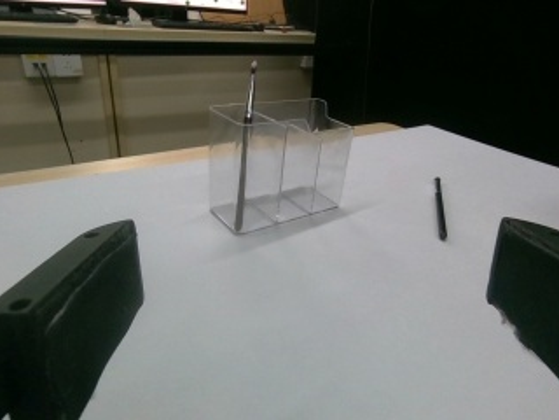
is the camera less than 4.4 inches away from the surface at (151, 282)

no

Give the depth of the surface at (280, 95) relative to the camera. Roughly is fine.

73 inches

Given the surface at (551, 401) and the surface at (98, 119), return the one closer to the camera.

the surface at (551, 401)

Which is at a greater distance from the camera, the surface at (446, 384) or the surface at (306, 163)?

the surface at (306, 163)

